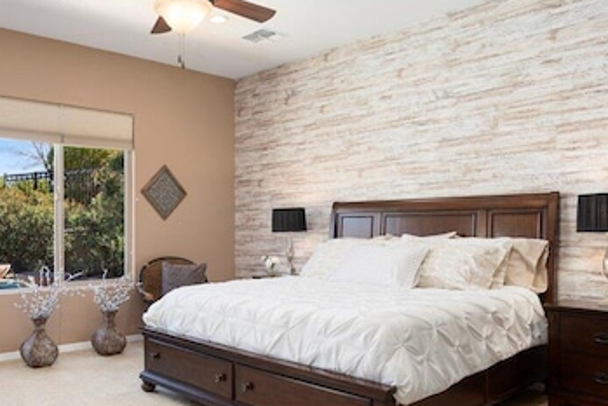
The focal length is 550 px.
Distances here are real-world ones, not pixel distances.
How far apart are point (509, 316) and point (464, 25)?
2663 mm

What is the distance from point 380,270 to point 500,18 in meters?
2.33

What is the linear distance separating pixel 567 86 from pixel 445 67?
104 centimetres

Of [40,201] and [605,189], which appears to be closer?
[605,189]

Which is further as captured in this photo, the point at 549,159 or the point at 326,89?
the point at 326,89

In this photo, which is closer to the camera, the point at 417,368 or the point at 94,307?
the point at 417,368

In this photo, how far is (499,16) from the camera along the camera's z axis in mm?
5006

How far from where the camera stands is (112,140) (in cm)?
578

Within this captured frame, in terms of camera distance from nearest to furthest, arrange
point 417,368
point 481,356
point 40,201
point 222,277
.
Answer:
point 417,368 < point 481,356 < point 40,201 < point 222,277

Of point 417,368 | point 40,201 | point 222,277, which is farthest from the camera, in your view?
point 222,277

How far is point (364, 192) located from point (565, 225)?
6.05 feet

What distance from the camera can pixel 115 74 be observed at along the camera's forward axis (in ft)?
19.2

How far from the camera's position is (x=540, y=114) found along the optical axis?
476 cm

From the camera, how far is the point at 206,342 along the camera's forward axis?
362 centimetres

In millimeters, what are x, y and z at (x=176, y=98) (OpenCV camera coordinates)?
(-1510, -1224, 6439)

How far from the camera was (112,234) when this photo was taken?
5859 mm

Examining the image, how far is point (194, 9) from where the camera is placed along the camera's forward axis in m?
3.11

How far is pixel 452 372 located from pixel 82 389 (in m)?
2.71

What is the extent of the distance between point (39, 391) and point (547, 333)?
12.2ft

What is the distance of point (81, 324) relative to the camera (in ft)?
17.7

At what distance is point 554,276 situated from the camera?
458cm

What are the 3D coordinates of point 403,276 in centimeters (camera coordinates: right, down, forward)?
(72, 56, 435)

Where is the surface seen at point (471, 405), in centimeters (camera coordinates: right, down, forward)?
(97, 121, 343)
